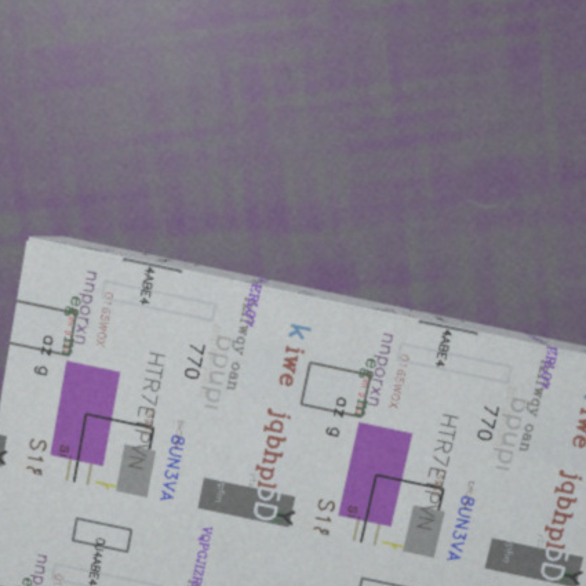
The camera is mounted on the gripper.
Taking depth into account, the spot at (581,200) and the book at (321,498) are 10 centimetres apart.
The vector from the spot at (286,344) to the spot at (407,208) has a length of 5 centimetres.
The real-world distance between the spot at (69,197) and the spot at (313,123) is approximately 7 centimetres.
The distance from the spot at (246,130) to the spot at (315,215) is 3 centimetres.
The spot at (315,215) has a depth from the camera of 20 centimetres.
The range from the camera to the book at (321,498) is 18 centimetres.
The range from the camera to the spot at (313,123) is 20 centimetres.
The distance from the camera to the spot at (286,344) is 18 centimetres.
